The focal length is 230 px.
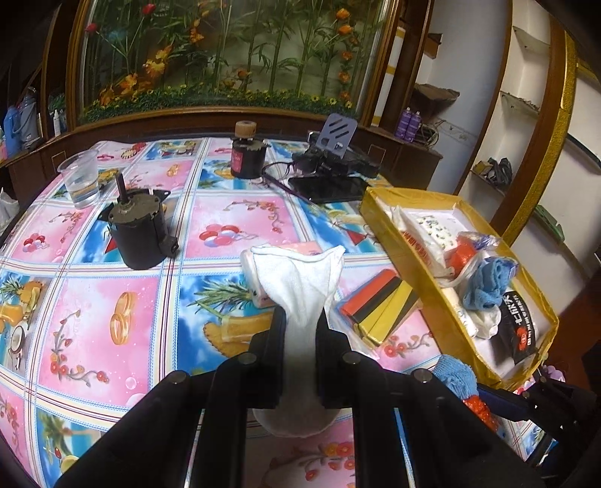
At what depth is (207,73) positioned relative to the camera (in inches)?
34.87

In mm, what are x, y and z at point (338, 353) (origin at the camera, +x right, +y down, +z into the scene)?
(15, 40, 85)

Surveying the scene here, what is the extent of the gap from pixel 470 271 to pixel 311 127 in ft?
4.034

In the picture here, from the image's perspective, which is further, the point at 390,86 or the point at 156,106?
the point at 390,86

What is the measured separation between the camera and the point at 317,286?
13.1cm

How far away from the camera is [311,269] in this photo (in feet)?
0.452

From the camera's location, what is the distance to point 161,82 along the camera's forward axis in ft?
2.677

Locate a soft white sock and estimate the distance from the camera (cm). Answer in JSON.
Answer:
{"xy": [301, 285], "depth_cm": 12.8}

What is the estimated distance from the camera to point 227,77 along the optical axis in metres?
0.939

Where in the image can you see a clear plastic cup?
(81,180)

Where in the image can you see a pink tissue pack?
(301, 248)

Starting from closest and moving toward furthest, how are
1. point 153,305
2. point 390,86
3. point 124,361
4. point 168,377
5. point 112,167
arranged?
point 168,377
point 124,361
point 153,305
point 112,167
point 390,86

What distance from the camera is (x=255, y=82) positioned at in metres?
1.005

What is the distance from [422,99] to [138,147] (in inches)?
63.88

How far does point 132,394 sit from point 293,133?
1330mm

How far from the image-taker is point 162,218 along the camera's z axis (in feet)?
0.628

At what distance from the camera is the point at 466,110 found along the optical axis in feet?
3.395

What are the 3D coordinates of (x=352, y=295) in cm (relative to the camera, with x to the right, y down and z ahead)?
(4.9, 4.0, 20.3)

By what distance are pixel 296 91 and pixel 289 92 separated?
4.6 centimetres

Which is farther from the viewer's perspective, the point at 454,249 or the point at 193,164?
the point at 193,164
